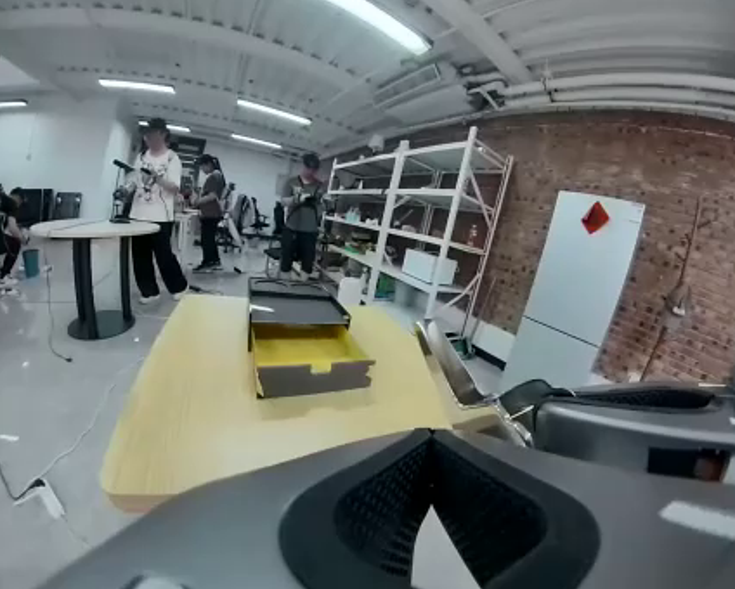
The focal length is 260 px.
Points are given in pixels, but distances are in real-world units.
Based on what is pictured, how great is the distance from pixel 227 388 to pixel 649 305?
14.664 ft

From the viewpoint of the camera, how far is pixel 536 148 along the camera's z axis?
12.471 feet

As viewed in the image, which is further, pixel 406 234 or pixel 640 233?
pixel 406 234

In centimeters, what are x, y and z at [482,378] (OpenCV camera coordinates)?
(187.0, 141.2, 390.8)

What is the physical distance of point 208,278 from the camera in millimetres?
6651

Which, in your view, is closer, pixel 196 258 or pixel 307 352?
pixel 307 352

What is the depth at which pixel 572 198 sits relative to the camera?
7.712ft

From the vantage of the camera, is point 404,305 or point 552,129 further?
point 404,305

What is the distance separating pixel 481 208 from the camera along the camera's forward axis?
14.366 ft

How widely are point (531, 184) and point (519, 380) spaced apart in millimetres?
3476

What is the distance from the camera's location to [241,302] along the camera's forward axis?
4.896 feet

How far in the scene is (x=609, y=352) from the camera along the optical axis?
272.6 centimetres

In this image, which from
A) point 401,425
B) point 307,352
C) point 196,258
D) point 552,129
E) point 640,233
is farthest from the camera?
point 196,258

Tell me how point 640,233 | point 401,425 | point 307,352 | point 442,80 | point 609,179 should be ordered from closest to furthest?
point 401,425
point 307,352
point 640,233
point 609,179
point 442,80

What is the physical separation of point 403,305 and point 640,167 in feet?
17.472

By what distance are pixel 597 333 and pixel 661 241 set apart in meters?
1.903

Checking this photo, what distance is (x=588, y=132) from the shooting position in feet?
9.691

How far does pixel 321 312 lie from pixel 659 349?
13.746ft

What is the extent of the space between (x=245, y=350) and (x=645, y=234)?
459.7 cm

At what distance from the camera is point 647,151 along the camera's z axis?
2182 millimetres

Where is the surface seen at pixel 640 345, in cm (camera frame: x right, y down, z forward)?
(371.7, 69.5, 234.2)

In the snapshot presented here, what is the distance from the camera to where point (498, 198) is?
4.384 metres

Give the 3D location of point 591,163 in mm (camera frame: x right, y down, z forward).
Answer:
(3428, -2212, 2964)
